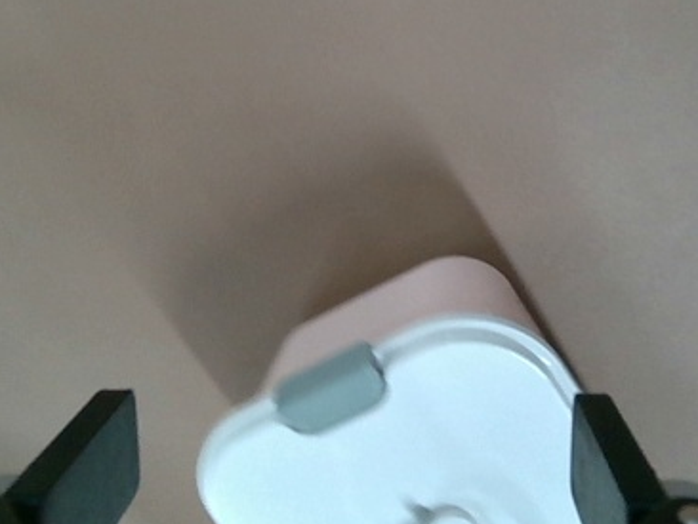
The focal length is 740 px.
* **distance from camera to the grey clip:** 40.5 cm
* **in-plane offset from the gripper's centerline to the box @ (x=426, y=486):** right: 2.5 cm / down: 15.8 cm
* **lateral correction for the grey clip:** left
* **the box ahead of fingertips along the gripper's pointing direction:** 25.7 cm
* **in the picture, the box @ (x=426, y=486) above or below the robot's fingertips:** below
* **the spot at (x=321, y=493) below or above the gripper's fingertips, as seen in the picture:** below
